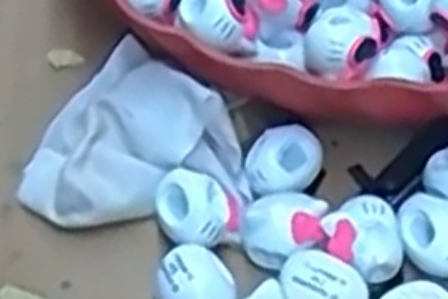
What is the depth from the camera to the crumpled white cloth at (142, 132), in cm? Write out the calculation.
Opposite edges: (18, 186), (242, 185)
True size across the line of sight ≈ 6.8 cm
Size in pixels = √((242 - 18)² + (186 - 185)²) = 224 px
Focal length ≈ 1100 px
Depth = focal length × true size / size in pixels = 1100 × 6.8 / 224 = 33.4 cm
